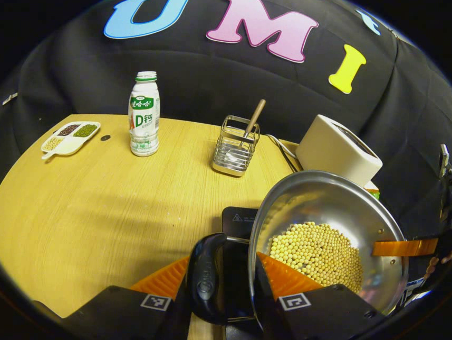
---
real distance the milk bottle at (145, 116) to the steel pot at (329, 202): 367 mm.
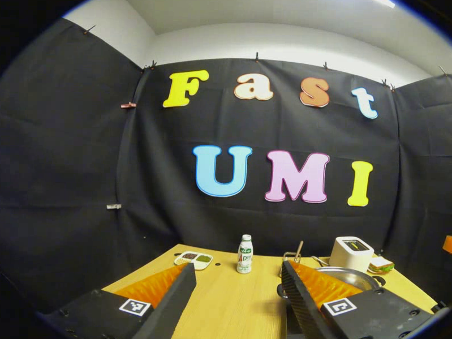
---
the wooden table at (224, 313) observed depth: 373 mm.
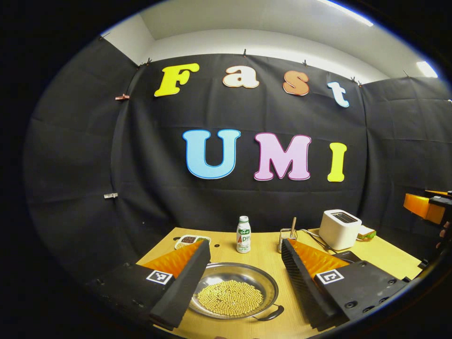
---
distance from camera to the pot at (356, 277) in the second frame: 386 mm.
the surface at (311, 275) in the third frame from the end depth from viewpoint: 159 mm.
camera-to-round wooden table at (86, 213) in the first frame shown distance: 196 mm.
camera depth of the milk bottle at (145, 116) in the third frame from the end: 278 mm.
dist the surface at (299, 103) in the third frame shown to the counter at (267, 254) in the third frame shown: 969 mm.
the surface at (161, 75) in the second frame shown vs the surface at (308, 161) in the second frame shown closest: The surface at (308, 161) in the second frame shown.
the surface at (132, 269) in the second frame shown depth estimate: 958 mm.
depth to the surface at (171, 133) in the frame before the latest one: 1063 mm.
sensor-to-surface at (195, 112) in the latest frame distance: 829 mm.
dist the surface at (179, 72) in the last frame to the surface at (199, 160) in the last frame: 768 mm.
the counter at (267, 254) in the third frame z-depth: 555 mm.
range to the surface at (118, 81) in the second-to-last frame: 973 mm.
